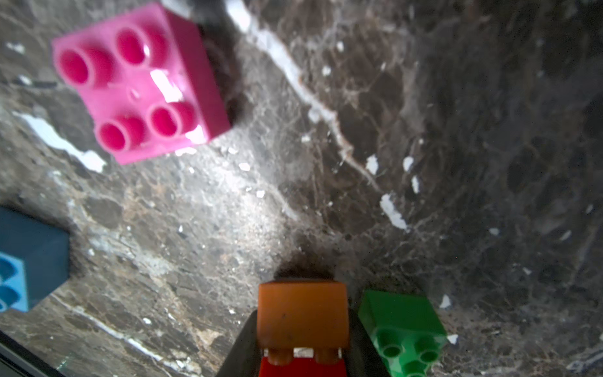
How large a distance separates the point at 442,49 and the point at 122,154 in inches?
4.09

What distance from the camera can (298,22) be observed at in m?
0.069

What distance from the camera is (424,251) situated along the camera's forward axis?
0.325 feet

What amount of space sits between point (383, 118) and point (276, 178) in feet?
0.146

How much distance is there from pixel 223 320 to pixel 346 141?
11.3cm

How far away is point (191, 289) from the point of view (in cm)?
11.4

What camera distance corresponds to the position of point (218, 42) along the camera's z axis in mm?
72

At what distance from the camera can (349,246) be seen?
0.327 ft

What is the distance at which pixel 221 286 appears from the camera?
0.112m

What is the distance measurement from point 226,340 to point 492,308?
0.481ft

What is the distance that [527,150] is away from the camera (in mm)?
81

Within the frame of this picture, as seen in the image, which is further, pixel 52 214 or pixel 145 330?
pixel 145 330

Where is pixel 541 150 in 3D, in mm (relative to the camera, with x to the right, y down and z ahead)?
(87, -13, 80)

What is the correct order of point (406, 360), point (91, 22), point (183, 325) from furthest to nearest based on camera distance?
point (183, 325) > point (406, 360) > point (91, 22)

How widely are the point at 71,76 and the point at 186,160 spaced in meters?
0.037

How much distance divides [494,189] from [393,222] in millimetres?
40

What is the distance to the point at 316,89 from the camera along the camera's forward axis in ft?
0.248

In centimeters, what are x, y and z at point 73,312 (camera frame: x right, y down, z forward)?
(-13.5, 6.8, 12.5)

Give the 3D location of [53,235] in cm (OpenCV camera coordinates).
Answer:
(-11.5, 2.0, 9.9)

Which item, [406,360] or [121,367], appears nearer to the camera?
[406,360]

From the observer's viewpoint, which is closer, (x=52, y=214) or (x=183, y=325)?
(x=52, y=214)

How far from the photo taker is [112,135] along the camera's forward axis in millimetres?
63

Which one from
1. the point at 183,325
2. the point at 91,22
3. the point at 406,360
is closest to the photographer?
the point at 91,22
